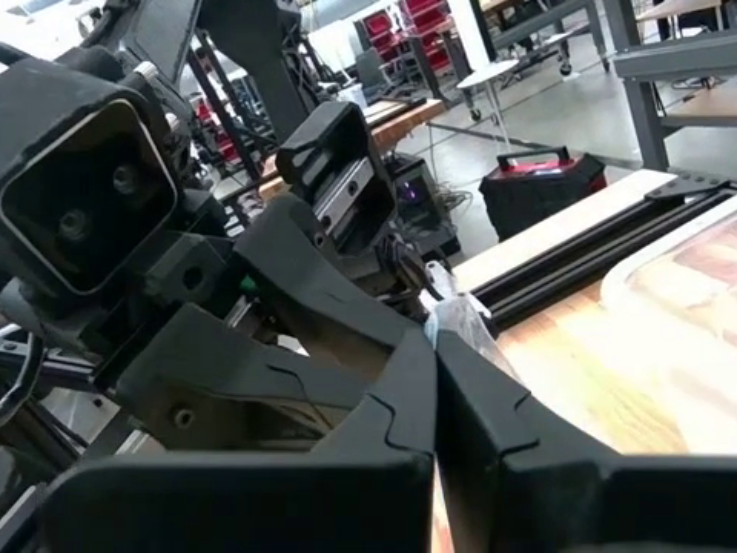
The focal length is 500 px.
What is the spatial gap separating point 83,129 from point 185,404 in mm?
74

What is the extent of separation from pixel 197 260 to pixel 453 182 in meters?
3.269

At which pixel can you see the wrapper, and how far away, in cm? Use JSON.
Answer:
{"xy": [453, 320], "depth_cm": 10.2}

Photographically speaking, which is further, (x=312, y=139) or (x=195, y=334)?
(x=312, y=139)

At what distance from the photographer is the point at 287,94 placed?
434 millimetres

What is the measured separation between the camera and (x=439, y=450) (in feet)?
0.289

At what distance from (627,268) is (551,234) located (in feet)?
1.326

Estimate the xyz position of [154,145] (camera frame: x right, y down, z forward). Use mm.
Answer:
(-62, -38, 145)

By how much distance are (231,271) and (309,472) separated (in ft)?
0.423

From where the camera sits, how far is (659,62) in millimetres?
1559

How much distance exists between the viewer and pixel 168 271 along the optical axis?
0.144 metres

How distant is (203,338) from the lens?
0.431ft

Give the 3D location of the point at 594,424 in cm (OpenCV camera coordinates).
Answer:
(16.8, 11.0, 36.4)

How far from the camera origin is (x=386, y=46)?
4.543 metres

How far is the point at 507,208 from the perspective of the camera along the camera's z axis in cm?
211.1

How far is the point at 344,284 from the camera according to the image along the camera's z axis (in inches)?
5.60

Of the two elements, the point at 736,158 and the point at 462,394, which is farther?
the point at 736,158

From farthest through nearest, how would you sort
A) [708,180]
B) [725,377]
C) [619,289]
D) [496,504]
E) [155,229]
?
[708,180]
[619,289]
[725,377]
[155,229]
[496,504]
